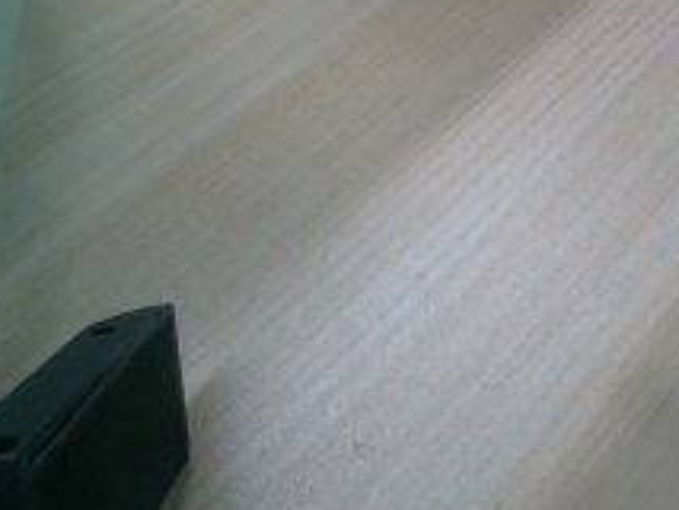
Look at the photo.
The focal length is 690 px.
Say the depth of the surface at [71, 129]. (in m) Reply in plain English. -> Along the camera's viewing axis, the surface at [71, 129] is 0.139 m out.
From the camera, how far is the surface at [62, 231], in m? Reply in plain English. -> The distance between the lens and the surface at [62, 231] is 0.127 m.
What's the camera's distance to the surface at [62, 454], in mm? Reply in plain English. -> Seen from the camera, the surface at [62, 454] lies at a depth of 64 mm.
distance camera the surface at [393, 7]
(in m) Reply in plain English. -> From where the picture was taken, the surface at [393, 7] is about 0.153 m away.
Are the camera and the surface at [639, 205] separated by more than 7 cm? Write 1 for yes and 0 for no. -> 1
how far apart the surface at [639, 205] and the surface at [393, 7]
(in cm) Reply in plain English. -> From the surface at [639, 205] to the surface at [393, 7] it is 6.9 cm.
